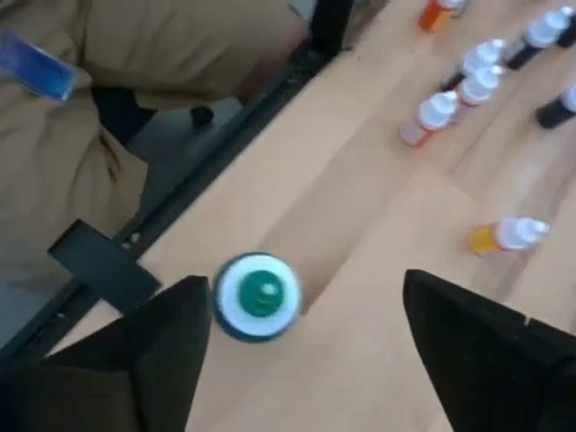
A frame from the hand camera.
### Work out how far the single bottle at (257, 295) is from the point at (101, 375). [cm]
7.9 cm

### What's the camera's distance to the single bottle at (257, 295) in cm?
12.8 cm

### How far are the point at (247, 339) and the point at (408, 33) from each other in cm?
25.4 cm

### How far from the camera would you say the point at (101, 375) is in cm?
5.1 cm

### Estimate the distance that separates the point at (24, 178) and the point at (295, 156). [cm]
30.4 cm

### Depth-wise, which is further back, the point at (408, 33) or the point at (210, 280)?
the point at (408, 33)

### How far is the point at (210, 280) away from the point at (292, 355) in cm?
6.1 cm

### Is the point at (295, 156) less than 20 cm from the camera? Reply YES or NO.
NO

